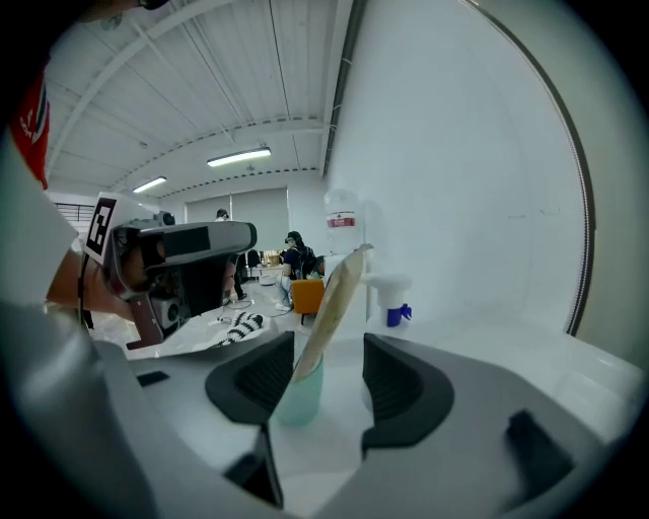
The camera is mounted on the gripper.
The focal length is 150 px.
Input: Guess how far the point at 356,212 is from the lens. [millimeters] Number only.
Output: 1058
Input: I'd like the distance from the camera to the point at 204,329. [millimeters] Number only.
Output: 1795
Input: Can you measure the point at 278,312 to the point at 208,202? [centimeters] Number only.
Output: 418.7
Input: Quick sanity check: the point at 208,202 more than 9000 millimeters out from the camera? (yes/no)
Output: no
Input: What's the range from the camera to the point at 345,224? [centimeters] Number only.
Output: 103.8
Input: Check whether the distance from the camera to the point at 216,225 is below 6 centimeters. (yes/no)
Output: no
